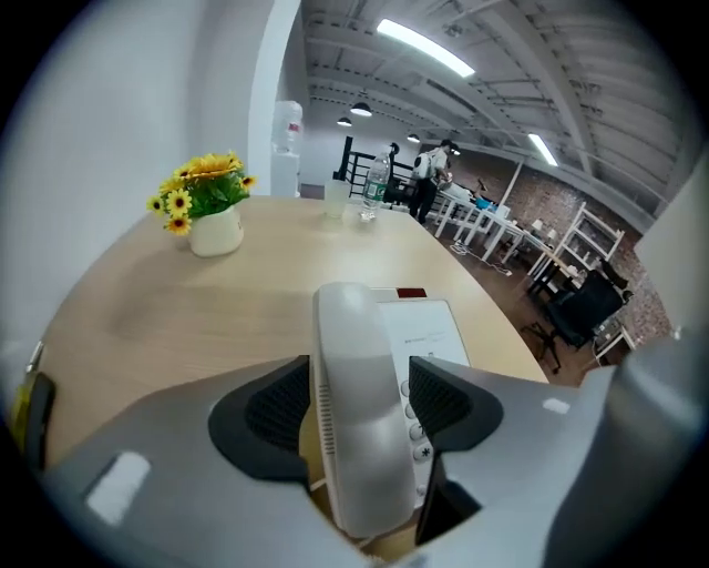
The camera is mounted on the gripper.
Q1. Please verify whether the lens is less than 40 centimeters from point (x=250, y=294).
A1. yep

